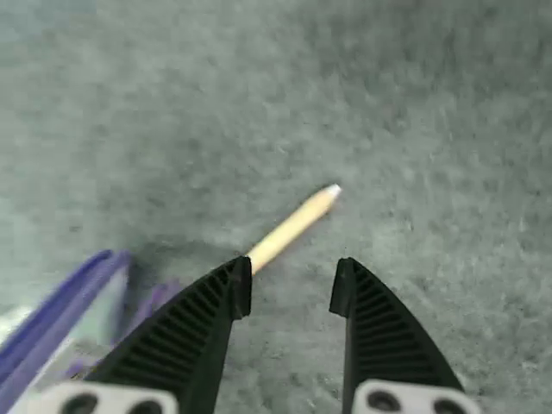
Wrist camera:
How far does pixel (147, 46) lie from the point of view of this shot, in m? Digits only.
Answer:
0.226
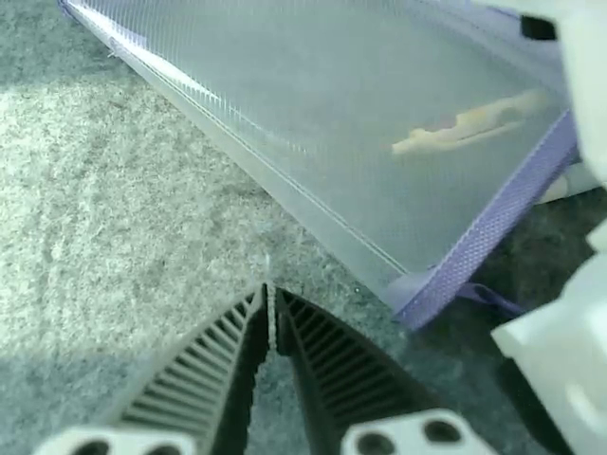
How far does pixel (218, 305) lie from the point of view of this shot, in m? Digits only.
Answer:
0.164
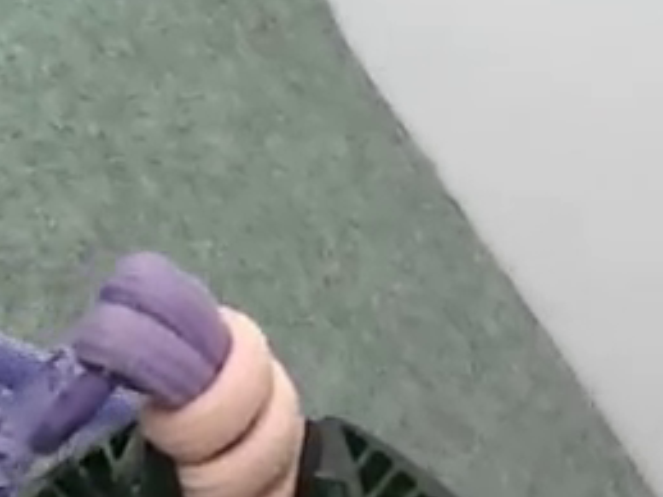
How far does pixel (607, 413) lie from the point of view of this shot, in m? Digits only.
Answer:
0.553
